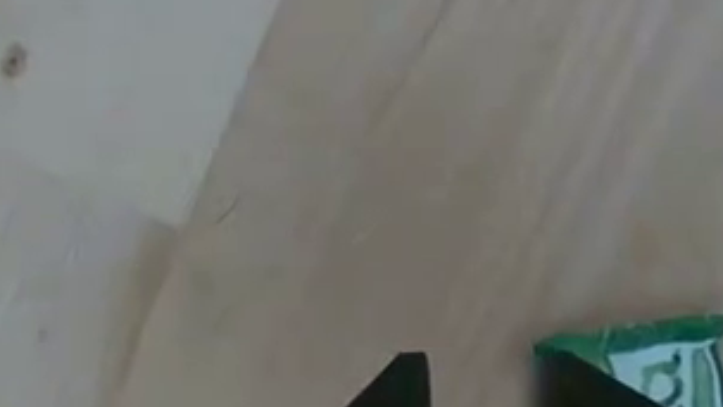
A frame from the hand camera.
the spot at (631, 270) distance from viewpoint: 135 mm
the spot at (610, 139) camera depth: 134 mm
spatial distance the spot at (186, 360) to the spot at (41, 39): 60 mm
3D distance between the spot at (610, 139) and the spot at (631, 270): 24 mm
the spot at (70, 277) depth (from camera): 136 mm
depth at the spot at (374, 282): 135 mm
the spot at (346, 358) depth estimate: 136 mm
